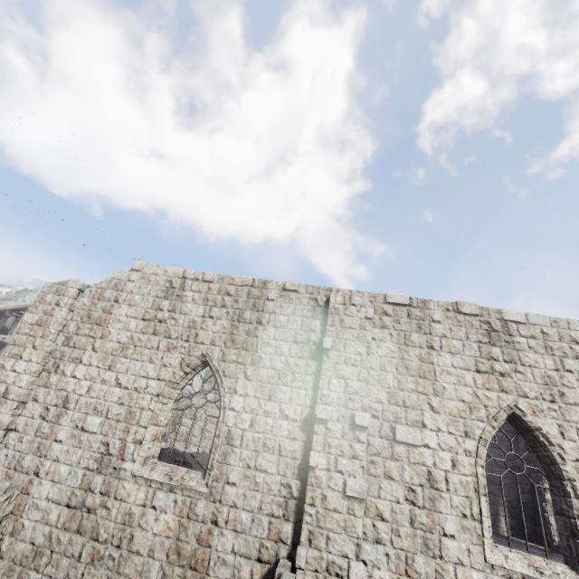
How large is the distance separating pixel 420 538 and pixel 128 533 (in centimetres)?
671

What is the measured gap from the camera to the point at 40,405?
8398mm

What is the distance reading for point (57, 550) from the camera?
685cm

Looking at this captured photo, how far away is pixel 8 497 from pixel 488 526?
1136 centimetres

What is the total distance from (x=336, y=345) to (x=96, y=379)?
716cm

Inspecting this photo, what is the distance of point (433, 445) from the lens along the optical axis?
23.2 feet

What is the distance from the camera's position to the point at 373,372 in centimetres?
795

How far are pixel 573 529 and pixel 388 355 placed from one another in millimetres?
5074

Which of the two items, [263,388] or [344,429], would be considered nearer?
[344,429]

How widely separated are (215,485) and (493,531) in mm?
14632

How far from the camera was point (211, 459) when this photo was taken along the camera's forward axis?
24.5 feet

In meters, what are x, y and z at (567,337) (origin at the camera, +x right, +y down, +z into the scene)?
(7.63, 1.33, 7.95)

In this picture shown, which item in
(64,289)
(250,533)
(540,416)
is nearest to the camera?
(250,533)

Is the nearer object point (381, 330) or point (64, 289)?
point (381, 330)

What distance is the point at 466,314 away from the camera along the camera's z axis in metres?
8.48

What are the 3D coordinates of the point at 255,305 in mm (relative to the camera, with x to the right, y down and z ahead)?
(-1078, 503, 9203)

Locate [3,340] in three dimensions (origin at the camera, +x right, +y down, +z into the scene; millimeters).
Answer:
(-20430, 3647, 20656)

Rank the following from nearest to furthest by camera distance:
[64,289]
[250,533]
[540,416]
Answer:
[250,533] < [540,416] < [64,289]

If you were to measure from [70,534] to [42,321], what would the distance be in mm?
5967

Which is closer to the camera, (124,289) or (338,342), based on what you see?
(338,342)

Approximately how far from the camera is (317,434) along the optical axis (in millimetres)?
7141

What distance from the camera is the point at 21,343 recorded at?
29.5 feet

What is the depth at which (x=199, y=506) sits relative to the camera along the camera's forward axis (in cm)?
700
